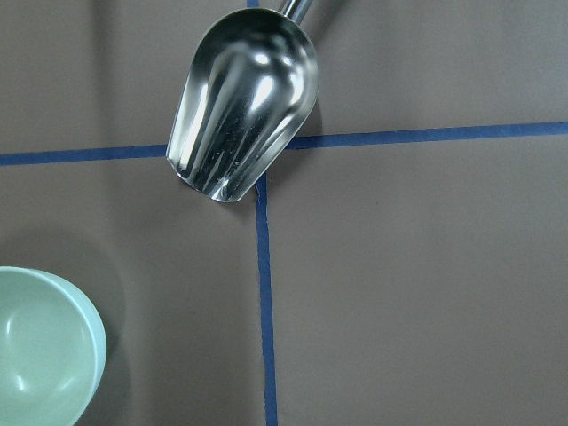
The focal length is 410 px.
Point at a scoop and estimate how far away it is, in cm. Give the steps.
Position in the image: (240, 98)
Edges: (187, 77), (310, 114)
Size in the image = sqrt((310 - 187)^2 + (114 - 77)^2) = 128 px
Physical size: about 9.7 cm
Distance from the camera = focal length * physical size / size in the image = 410 * 9.7 / 128 = 31.1 cm
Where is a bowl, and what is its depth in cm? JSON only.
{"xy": [40, 347], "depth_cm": 35.2}
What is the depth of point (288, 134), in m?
0.311
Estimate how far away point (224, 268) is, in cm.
34.6
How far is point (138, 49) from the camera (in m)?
0.348
